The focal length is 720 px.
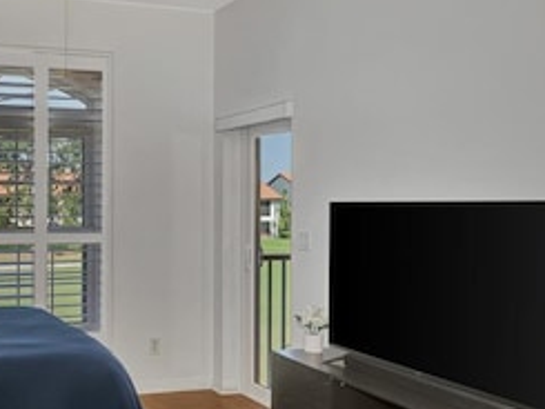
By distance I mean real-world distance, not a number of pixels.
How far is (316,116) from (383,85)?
1.77 ft

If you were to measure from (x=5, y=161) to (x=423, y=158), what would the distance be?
261 centimetres

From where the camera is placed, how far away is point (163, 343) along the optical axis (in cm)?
501

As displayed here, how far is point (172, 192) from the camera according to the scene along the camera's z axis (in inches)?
199

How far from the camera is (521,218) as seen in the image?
2.60 meters

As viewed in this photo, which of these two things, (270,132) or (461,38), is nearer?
(461,38)

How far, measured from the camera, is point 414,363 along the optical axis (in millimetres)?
3006

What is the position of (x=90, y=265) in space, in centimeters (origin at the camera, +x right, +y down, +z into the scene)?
(-125, 42, 481)

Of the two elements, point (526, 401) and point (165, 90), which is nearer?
point (526, 401)

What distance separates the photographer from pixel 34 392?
243 cm

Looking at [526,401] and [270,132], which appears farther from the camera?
[270,132]

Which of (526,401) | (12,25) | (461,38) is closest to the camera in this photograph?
(526,401)

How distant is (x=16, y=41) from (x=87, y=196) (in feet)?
3.73

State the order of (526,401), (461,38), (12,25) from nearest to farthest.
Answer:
(526,401), (461,38), (12,25)

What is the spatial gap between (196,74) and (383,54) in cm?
184

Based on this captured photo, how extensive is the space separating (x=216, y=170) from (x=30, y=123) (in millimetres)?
1344

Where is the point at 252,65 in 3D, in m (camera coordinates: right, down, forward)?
(-0.15, -0.89, 4.72)

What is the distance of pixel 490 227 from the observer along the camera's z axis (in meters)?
2.71

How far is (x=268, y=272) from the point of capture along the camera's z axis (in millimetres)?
5094

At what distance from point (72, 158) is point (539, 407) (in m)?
3.25

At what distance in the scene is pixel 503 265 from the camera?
2.66 m

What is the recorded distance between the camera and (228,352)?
16.8ft

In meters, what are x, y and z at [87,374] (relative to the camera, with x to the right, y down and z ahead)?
(-0.66, 0.62, 2.53)
